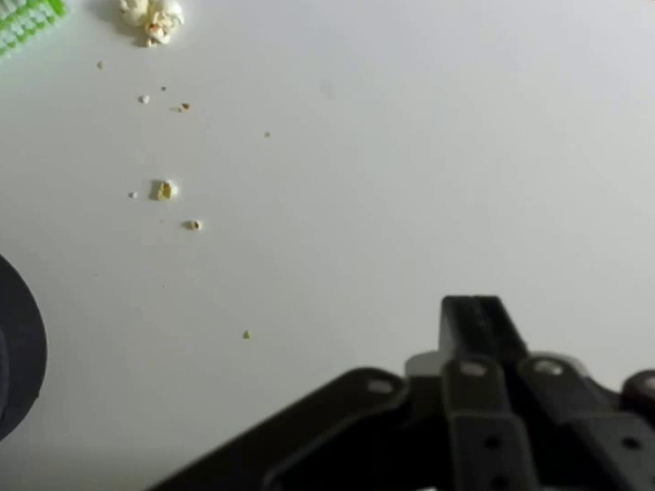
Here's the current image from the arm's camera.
3D distance between the surface at (105, 61) and the surface at (350, 285) - 19.1 cm
3D distance between the surface at (297, 373) and the surface at (622, 289) - 20.4 cm
3D distance between the surface at (451, 203) and the surface at (261, 227) - 11.4 cm
camera-to-surface at (105, 61) distance - 38.7 cm
the surface at (297, 373) z distance from camera - 40.8 cm
camera range to the surface at (451, 203) - 39.2 cm
